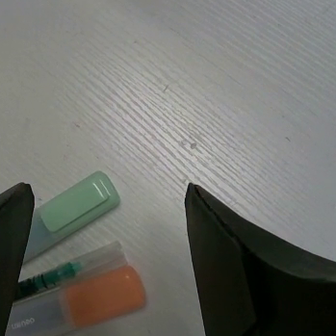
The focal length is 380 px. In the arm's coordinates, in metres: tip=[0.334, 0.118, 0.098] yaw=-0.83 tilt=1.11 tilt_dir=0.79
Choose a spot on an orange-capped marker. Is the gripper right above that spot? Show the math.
Orange-capped marker: pixel (95, 296)
Where the gripper would land: (127, 208)
Gap right in the image ≈ -0.017 m
Gap up in the image ≈ -0.050 m
Image right, in the arm's axes = (cos(yaw), sin(yaw)) = (cos(-0.83), sin(-0.83)) = (0.675, -0.738)
Image up, in the arm's axes = (-sin(yaw), cos(yaw)) = (0.738, 0.675)
Move = gap right · image right + gap up · image up = -0.017 · (0.675, -0.738) + (-0.050) · (0.738, 0.675) = (-0.048, -0.021) m
New position = tip + move = (0.334, 0.118) + (-0.048, -0.021) = (0.286, 0.097) m
Distance to move = √((-0.048)² + (-0.021)²) = 0.052 m
Lined up (within 0.02 m)? 0.052 ≥ 0.02, so no
